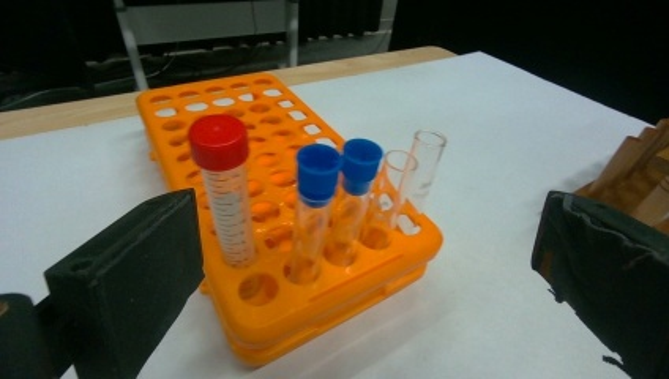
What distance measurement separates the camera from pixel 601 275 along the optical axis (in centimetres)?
6.6

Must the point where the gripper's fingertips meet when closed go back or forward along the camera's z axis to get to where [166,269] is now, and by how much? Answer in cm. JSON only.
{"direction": "back", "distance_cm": 4.1}

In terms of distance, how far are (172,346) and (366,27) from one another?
2.69 m

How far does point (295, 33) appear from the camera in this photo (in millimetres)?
1739

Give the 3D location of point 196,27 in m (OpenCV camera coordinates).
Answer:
(-0.627, -0.737, 1.543)

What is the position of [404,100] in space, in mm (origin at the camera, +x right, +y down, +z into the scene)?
(88, -113, 430)

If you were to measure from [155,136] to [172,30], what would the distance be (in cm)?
154.0

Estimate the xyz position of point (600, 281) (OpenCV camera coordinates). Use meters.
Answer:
(0.052, 0.018, 0.067)

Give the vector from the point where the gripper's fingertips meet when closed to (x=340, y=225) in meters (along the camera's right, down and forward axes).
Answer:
(-0.007, 0.009, 0.046)

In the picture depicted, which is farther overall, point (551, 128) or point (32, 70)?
point (32, 70)

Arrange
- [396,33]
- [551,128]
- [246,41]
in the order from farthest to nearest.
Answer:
[246,41]
[396,33]
[551,128]

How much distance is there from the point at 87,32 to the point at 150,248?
2.14 meters

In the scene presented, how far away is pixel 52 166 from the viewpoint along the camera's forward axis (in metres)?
0.28

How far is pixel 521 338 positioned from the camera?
0.20m

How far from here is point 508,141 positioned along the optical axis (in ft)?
1.24

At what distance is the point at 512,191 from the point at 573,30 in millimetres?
837

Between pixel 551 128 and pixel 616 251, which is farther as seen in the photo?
pixel 551 128

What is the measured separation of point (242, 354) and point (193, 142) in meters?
0.10

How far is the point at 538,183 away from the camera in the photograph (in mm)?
324

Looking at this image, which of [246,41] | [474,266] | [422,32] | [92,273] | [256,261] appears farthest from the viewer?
[246,41]

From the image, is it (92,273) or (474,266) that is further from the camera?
(474,266)

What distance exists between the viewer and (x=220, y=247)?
161mm

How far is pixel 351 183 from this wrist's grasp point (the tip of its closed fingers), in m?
0.03

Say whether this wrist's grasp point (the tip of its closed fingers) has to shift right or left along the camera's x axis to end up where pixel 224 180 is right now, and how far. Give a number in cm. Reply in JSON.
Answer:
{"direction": "left", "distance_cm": 5.0}

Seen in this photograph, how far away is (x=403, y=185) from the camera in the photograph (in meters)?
0.17

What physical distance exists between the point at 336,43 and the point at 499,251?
2.41 metres

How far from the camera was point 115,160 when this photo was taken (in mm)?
291
